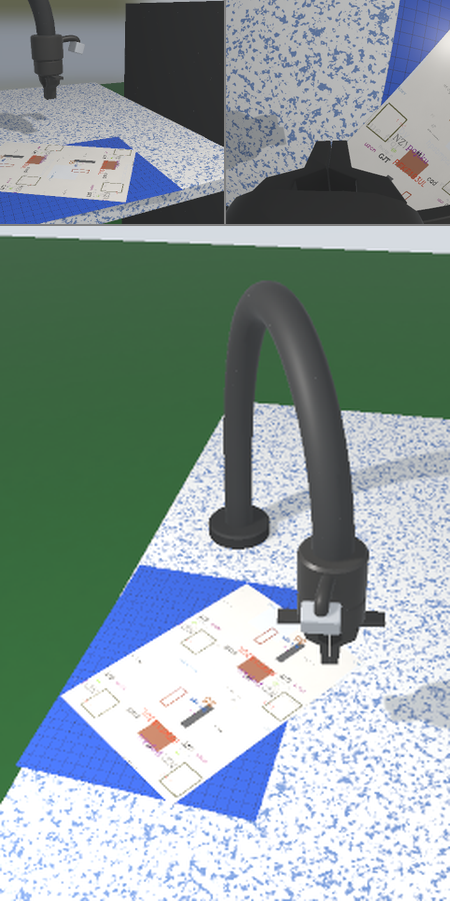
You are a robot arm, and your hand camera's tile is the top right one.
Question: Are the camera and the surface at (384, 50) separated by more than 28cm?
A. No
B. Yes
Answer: A.

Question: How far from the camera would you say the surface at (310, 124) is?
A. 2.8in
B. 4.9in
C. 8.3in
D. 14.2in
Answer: C.

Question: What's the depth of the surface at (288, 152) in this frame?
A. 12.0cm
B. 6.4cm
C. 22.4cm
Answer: C.

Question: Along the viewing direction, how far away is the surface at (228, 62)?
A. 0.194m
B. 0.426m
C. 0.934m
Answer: A.

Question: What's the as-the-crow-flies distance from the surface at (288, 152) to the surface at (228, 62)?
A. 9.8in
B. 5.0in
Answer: B.

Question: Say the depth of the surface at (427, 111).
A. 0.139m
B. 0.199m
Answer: B.

